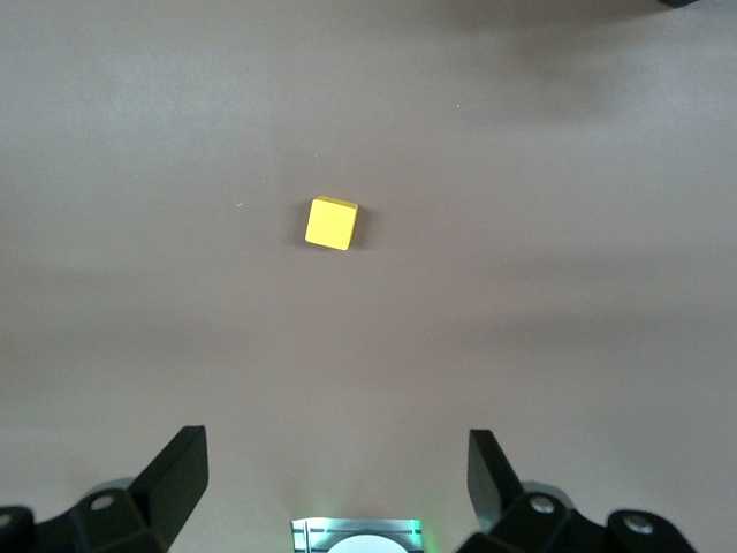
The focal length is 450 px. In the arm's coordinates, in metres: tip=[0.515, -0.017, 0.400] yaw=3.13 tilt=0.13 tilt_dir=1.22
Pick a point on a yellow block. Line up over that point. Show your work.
Yellow block: at (331, 224)
Where the gripper would land: (373, 247)
Offset right in the image ≈ -0.046 m
Offset up in the image ≈ 0.036 m
Image right, in the arm's axes = (cos(yaw), sin(yaw)) = (cos(3.13), sin(3.13)) = (-1.000, 0.012)
Image up, in the arm's axes = (-sin(yaw), cos(yaw)) = (-0.012, -1.000)
Move = offset right · image right + offset up · image up = -0.046 · (-1.000, 0.012) + 0.036 · (-0.012, -1.000) = (0.046, -0.037) m
New position = tip + move = (0.515, -0.017) + (0.046, -0.037) = (0.561, -0.054) m
Distance to move = √(0.046² + (-0.037)²) = 0.059 m
Already lined up (within 0.02 m)? 0.059 ≥ 0.02, so no
